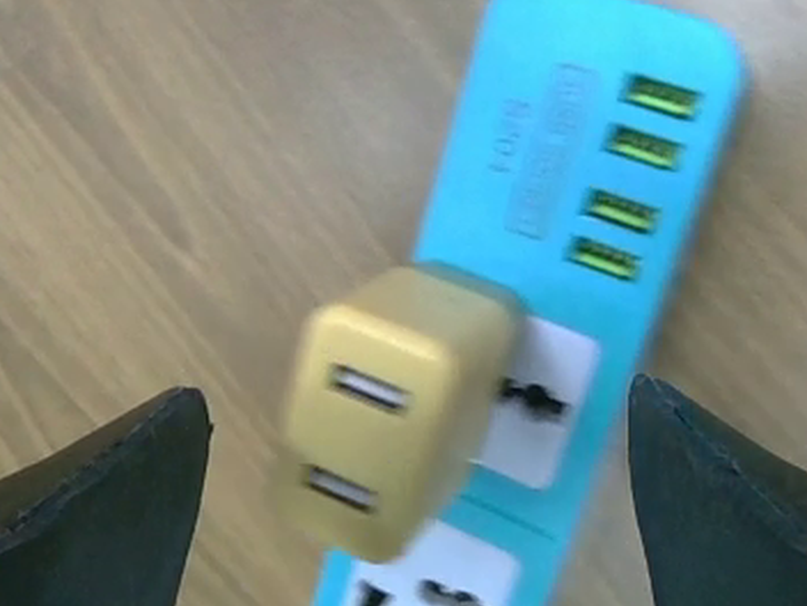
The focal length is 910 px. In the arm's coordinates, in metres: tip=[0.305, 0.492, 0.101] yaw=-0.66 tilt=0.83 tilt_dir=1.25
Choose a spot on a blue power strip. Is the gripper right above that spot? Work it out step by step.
Blue power strip: pixel (597, 109)
Spot straight below the gripper: (414, 403)
Gap right in the picture ~ 0.023 m
Gap up in the picture ~ 0.050 m
Picture right, in the arm's axes = (cos(yaw), sin(yaw)) = (cos(-0.66), sin(-0.66)) = (0.790, -0.613)
Picture up, in the arm's axes = (-sin(yaw), cos(yaw)) = (0.613, 0.790)
Move = gap right * picture right + gap up * picture up = 0.023 * (0.790, -0.613) + 0.050 * (0.613, 0.790) = (0.049, 0.025) m
Target = tip + move = (0.305, 0.492) + (0.049, 0.025) = (0.354, 0.517) m
Length of the move = sqrt(0.049**2 + 0.025**2) = 0.055 m
Lined up (within 0.02 m)? 0.055 >= 0.02, so no
